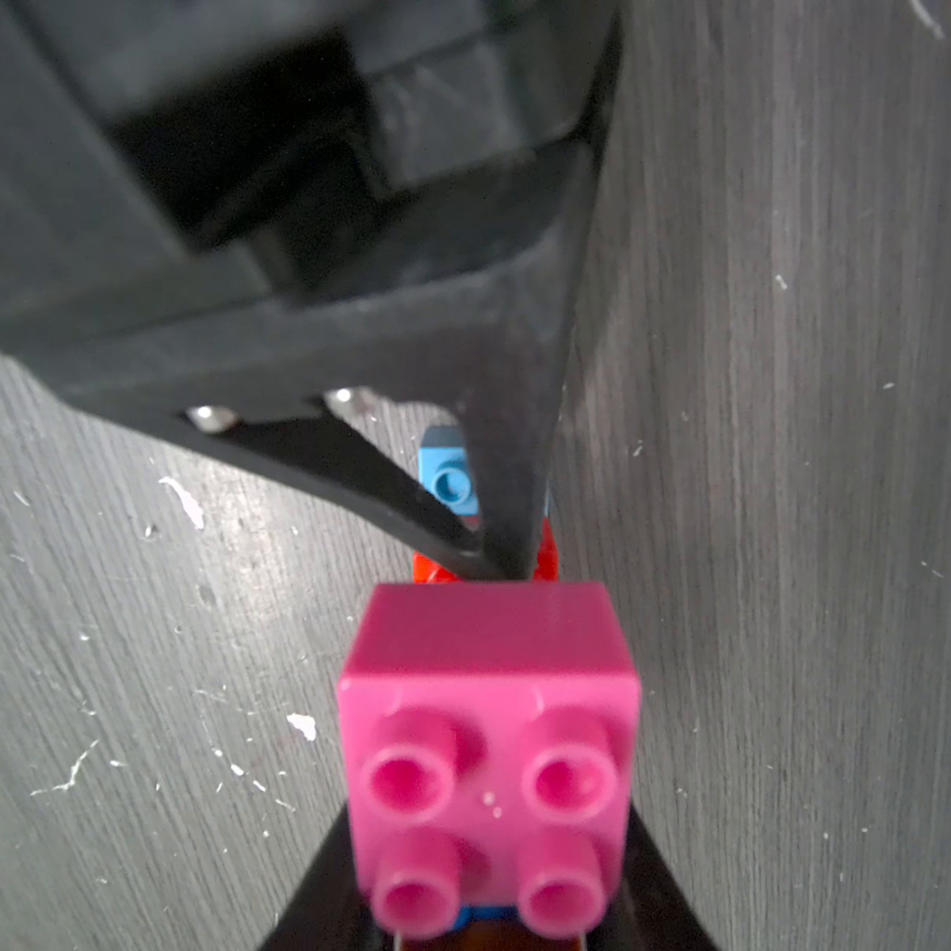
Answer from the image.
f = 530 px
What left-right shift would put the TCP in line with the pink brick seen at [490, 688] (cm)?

0.2cm to the left.

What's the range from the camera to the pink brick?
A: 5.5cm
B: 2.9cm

A

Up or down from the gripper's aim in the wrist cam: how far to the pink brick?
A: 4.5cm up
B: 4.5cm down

A

